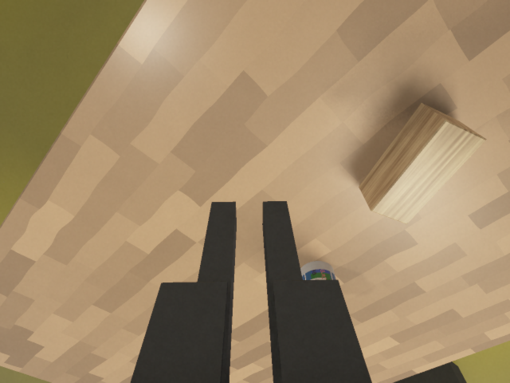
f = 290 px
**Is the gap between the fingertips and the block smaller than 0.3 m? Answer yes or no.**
Yes

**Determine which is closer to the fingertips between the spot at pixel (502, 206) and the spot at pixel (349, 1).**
Closest is the spot at pixel (349, 1).

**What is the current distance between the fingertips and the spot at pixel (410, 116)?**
About 0.241 m straight-line.

